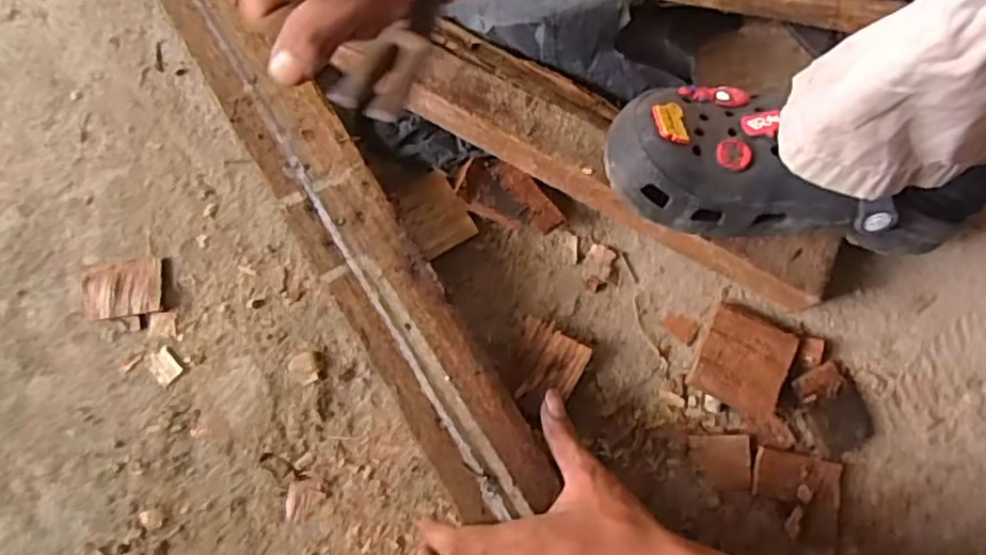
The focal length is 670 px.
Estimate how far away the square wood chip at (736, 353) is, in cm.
47.4
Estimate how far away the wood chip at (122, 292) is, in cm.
48.3
